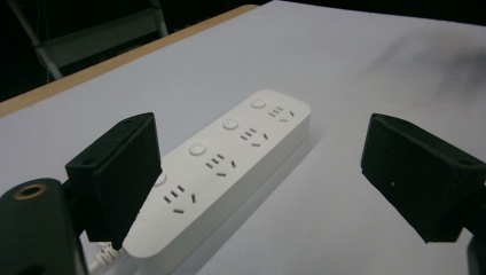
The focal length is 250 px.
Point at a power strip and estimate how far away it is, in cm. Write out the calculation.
Location: (224, 163)
Edge pixels: (181, 145), (239, 204)
Size in pixels = √((239 - 181)² + (204 - 145)²) = 83 px
True size ≈ 7.3 cm
Distance = focal length · true size / size in pixels = 250 · 7.3 / 83 = 22.0 cm
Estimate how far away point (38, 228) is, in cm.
5.2
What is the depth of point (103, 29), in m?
1.56
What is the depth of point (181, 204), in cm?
18.0
